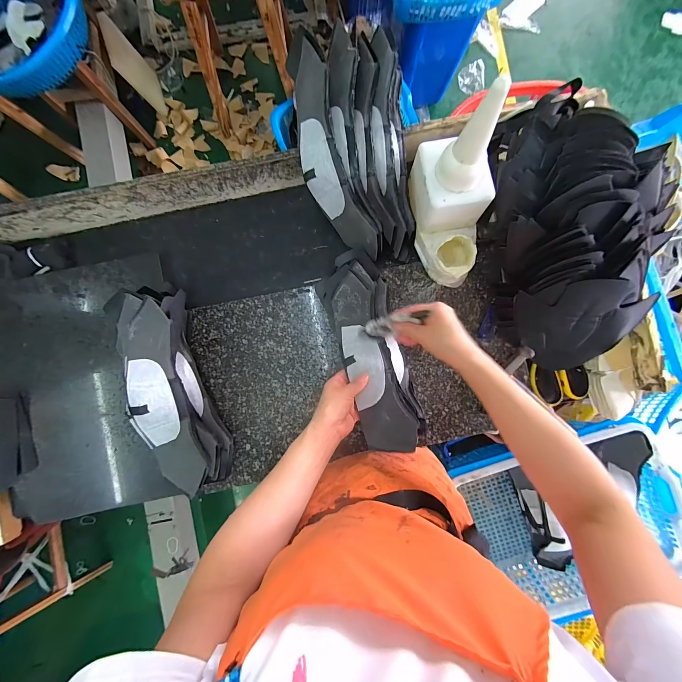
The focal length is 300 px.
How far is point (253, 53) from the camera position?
4.550 ft

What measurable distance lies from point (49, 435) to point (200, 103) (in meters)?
1.526

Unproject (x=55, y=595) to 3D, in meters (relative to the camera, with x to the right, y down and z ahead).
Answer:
(-1.051, 0.937, 1.106)

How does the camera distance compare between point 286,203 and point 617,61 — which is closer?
point 286,203

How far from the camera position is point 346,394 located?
1.482 feet

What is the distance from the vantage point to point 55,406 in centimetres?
57.8

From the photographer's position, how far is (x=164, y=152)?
4.415ft

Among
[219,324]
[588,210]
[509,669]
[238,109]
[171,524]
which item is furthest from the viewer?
[238,109]

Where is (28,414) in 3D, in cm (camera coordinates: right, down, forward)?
(-59.3, 14.0, 57.1)

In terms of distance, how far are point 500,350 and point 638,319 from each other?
214mm

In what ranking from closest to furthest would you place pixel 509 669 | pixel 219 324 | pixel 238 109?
pixel 509 669 → pixel 219 324 → pixel 238 109

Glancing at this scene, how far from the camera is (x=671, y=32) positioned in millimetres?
1409

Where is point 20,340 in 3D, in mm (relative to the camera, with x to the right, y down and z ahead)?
(-617, -1, 579)

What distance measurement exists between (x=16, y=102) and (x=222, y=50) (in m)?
0.824

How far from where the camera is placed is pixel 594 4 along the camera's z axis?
1398 millimetres

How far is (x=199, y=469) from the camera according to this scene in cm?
51.0

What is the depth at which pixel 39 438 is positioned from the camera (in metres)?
0.578

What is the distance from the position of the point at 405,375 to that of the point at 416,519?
28.9 centimetres

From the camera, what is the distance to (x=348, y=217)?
20.84 inches

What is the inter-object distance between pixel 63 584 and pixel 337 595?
161.0cm

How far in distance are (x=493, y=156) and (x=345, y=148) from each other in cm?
26.6

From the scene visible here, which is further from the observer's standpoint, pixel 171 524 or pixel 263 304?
pixel 171 524
